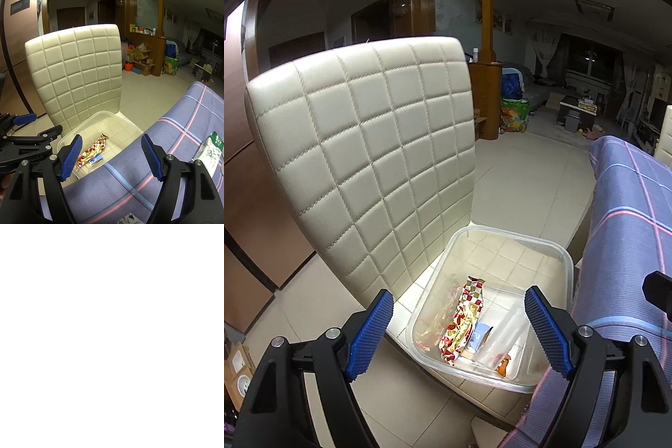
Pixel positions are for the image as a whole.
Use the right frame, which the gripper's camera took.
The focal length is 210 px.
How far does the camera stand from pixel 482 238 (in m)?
0.414

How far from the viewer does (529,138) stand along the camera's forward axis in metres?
2.252

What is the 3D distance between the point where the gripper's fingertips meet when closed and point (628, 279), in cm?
17.0

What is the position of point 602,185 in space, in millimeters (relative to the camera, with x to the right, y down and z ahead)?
(292, -79, 321)

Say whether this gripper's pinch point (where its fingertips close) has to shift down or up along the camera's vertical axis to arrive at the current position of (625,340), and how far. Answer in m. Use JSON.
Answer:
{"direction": "down", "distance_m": 0.051}

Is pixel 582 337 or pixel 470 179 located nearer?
pixel 582 337

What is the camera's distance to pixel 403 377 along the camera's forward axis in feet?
2.256

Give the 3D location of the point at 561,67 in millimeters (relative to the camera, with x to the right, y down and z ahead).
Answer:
(2935, -4265, 3881)

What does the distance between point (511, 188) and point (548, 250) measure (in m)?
1.241

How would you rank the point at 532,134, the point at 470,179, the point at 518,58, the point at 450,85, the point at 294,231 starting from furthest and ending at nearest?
the point at 518,58
the point at 532,134
the point at 294,231
the point at 470,179
the point at 450,85

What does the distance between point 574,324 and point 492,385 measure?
0.200 m

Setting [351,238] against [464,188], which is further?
[464,188]

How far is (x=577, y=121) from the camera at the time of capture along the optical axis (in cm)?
244.4

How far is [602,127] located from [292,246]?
4718 mm

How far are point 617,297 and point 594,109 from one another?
343.5cm

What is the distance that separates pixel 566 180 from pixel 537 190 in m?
0.379

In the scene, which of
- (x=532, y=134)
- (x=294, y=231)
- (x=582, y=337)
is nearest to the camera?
(x=582, y=337)

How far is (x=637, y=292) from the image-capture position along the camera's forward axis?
13.0 cm

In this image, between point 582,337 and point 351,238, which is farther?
point 351,238

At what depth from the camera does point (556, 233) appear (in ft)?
3.907

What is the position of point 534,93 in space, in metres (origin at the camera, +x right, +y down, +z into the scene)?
(1.500, -2.363, 3.034)

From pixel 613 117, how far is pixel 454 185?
19.091 feet

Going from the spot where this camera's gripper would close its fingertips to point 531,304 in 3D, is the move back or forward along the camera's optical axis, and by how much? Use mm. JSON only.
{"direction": "back", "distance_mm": 29}

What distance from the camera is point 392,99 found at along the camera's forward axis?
27.1cm

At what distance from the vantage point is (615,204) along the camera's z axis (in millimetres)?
237

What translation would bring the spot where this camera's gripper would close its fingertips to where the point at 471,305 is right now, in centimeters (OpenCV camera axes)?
(4.2, 13.3, 30.1)

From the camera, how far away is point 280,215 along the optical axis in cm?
87.7
